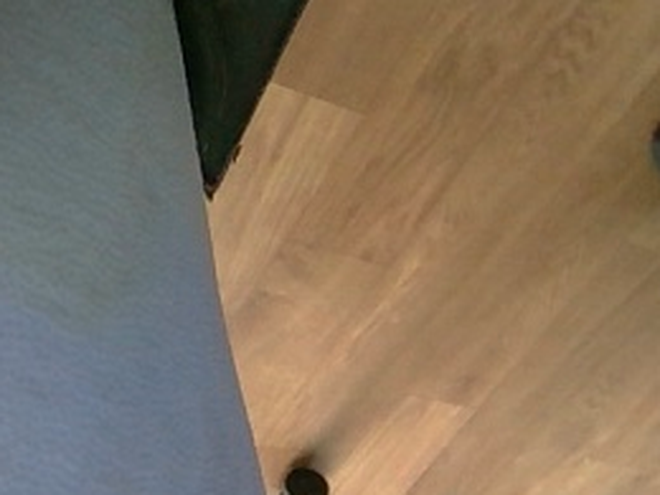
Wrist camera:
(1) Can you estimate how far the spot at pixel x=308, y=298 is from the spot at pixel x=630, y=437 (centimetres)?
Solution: It's about 56.0 centimeters.
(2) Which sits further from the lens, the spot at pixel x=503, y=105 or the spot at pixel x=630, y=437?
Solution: It would be the spot at pixel x=630, y=437.
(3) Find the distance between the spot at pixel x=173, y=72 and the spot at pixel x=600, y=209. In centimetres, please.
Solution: My estimate is 92.6 centimeters.
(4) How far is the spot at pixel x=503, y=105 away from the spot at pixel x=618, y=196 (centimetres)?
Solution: 18.3 centimeters
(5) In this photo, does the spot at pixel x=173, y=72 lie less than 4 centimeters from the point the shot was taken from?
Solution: no
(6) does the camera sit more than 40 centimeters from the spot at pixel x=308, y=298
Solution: yes
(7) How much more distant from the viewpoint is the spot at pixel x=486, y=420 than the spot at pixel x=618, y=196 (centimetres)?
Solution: The spot at pixel x=486, y=420 is farther by 17.2 centimeters.
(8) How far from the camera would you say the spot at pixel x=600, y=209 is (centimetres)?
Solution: The camera is 96.2 centimeters from the spot at pixel x=600, y=209.
